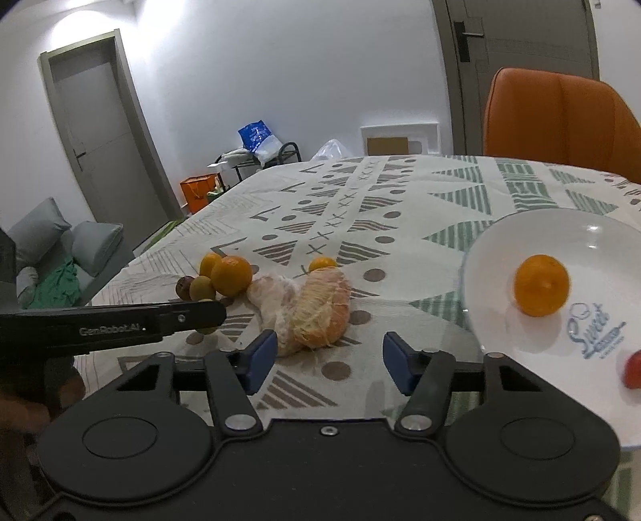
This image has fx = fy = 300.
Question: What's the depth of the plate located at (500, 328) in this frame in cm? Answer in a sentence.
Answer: That's 16 cm.

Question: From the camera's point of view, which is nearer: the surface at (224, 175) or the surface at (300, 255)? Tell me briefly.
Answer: The surface at (300, 255), I think.

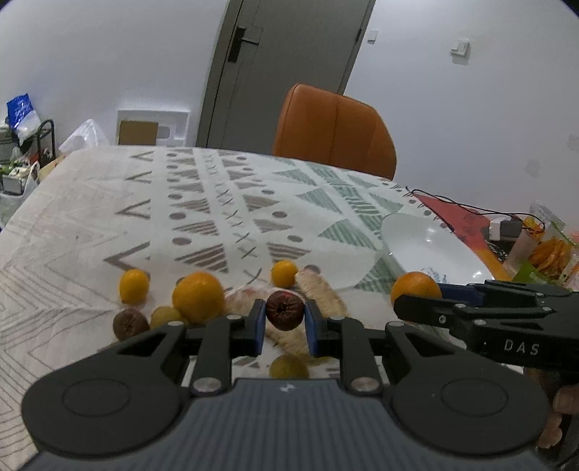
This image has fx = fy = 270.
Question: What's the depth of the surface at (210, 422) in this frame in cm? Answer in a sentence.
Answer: That's 5 cm.

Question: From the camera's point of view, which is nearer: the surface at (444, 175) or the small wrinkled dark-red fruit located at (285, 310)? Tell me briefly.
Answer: The small wrinkled dark-red fruit located at (285, 310), I think.

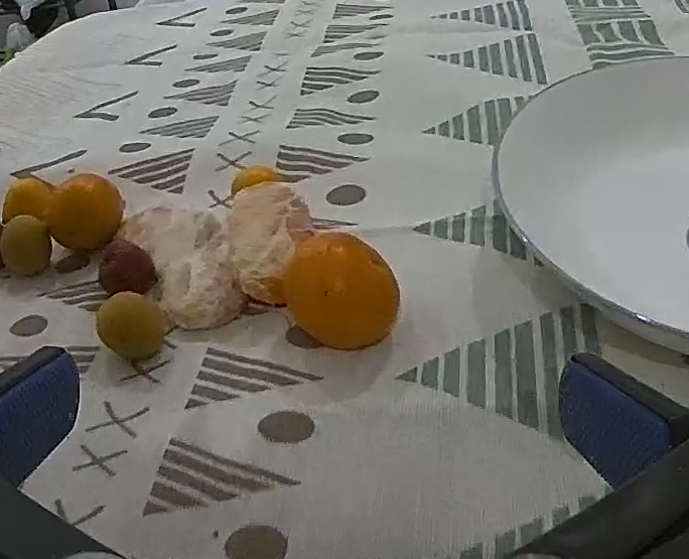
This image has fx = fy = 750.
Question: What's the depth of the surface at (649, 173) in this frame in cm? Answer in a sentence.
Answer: That's 32 cm.

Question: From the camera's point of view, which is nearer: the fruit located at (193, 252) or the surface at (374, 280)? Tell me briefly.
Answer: The surface at (374, 280), I think.

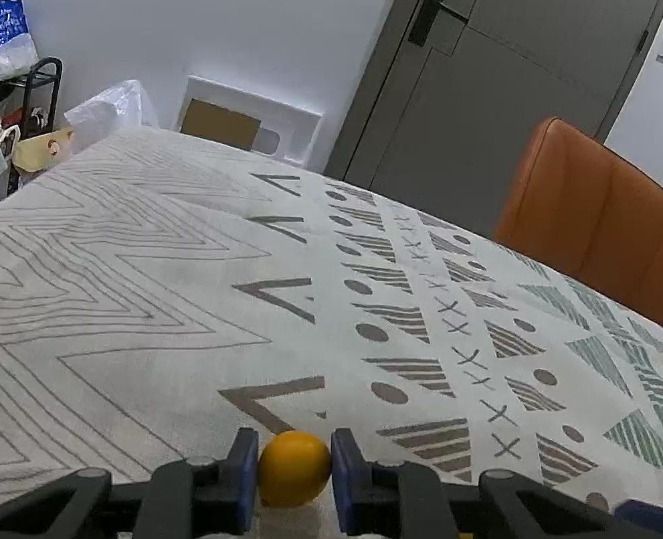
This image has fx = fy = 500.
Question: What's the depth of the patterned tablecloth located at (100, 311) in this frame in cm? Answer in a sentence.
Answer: That's 19 cm.

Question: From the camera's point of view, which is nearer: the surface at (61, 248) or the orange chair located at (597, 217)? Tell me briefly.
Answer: The surface at (61, 248), I think.

